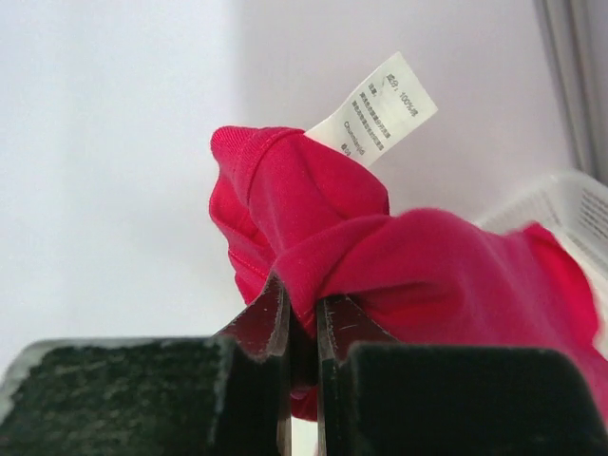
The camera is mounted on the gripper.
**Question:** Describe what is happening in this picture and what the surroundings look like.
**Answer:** A black gripper is pinching a bunched piece of red or deep pink fabric, with a white printed label sticking out from it. Behind it is a plain, pale surface. A blurry white object with slots or ribs is at the right.

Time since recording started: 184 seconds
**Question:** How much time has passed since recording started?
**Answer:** 184 seconds

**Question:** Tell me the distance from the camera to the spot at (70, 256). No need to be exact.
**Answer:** 58 centimeters

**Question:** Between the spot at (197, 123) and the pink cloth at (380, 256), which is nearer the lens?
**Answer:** the pink cloth at (380, 256)

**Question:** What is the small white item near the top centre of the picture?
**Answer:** A printed fabric label

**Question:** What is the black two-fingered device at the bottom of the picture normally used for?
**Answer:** Gripping and holding objects

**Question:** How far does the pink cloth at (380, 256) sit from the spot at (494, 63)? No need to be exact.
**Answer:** 51 centimeters

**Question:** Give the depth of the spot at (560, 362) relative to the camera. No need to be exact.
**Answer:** 3 centimeters

